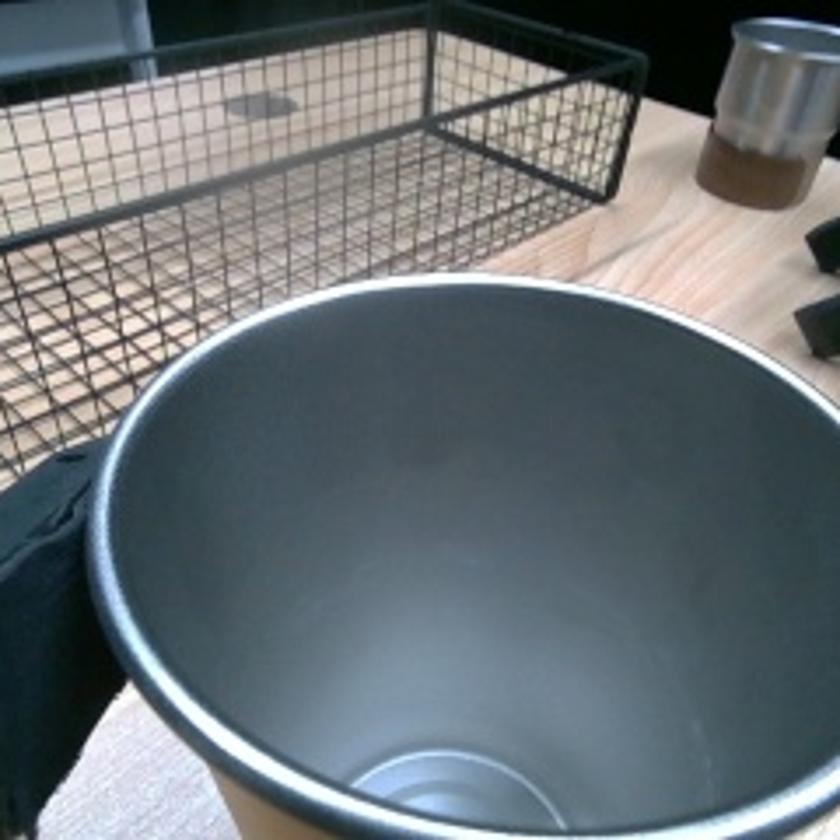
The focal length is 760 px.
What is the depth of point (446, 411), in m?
0.11
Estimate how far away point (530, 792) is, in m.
0.13
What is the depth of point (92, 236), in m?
0.36
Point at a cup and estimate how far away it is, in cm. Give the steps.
Position in the image: (796, 61)
Endpoints: (718, 97), (837, 127)
Apparent size = √((837 − 718)² + (127 − 97)²) = 123 px
Real size ≈ 6.5 cm
Distance from the camera = focal length × real size ÷ apparent size = 760 × 6.5 ÷ 123 = 40.2 cm
